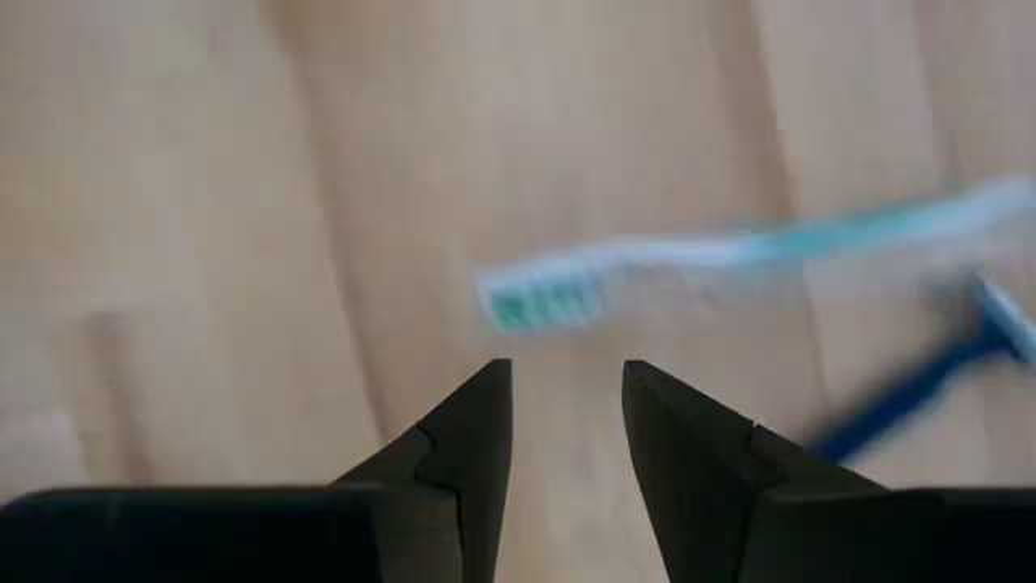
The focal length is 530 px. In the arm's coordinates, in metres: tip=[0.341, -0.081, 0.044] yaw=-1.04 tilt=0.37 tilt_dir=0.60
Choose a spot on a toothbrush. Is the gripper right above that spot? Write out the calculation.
Toothbrush: pixel (761, 251)
Going straight down, the gripper lands at: (560, 362)
Offset right in the image ~ 0.061 m
Offset up in the image ~ 0.034 m
Image right, in the arm's axes = (cos(yaw), sin(yaw)) = (cos(-1.04), sin(-1.04)) = (0.506, -0.862)
Image up, in the arm's axes = (-sin(yaw), cos(yaw)) = (0.862, 0.506)
Move = offset right * image right + offset up * image up = 0.061 * (0.506, -0.862) + 0.034 * (0.862, 0.506) = (0.060, -0.035) m
New position = tip + move = (0.341, -0.081) + (0.060, -0.035) = (0.401, -0.116) m
Length of the move = sqrt(0.060**2 + (-0.035)**2) = 0.069 m
Lined up (within 0.02 m)? 0.069 >= 0.02, so no
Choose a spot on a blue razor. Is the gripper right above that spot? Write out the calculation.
Blue razor: pixel (923, 381)
Going straight down, the gripper lands at: (560, 362)
Offset right in the image ~ 0.113 m
Offset up in the image ~ -0.006 m
Image right, in the arm's axes = (cos(yaw), sin(yaw)) = (cos(-1.04), sin(-1.04)) = (0.506, -0.862)
Image up, in the arm's axes = (-sin(yaw), cos(yaw)) = (0.862, 0.506)
Move = offset right * image right + offset up * image up = 0.113 * (0.506, -0.862) + (-0.006) * (0.862, 0.506) = (0.052, -0.100) m
New position = tip + move = (0.341, -0.081) + (0.052, -0.100) = (0.393, -0.181) m
Length of the move = sqrt(0.052**2 + (-0.100)**2) = 0.113 m
Lined up (within 0.02 m)? 0.113 >= 0.02, so no
